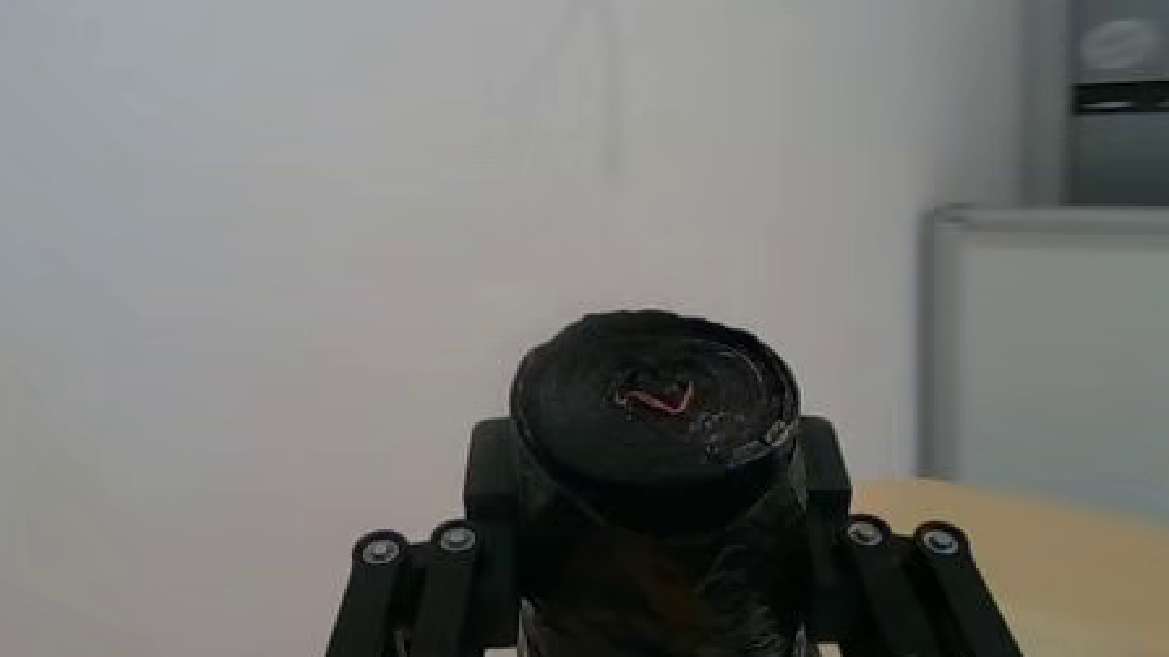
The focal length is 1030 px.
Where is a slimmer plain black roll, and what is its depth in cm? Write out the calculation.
Pixel: (656, 418)
Edge pixels: (526, 501), (802, 485)
Span in the image = sqrt((802 - 526)**2 + (501 - 485)**2) = 276 px
Real span ~ 4.1 cm
Depth = focal length * real span / span in the image = 1030 * 4.1 / 276 = 15.3 cm
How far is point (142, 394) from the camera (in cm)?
35.9
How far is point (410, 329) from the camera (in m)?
0.449
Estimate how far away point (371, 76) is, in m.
0.423
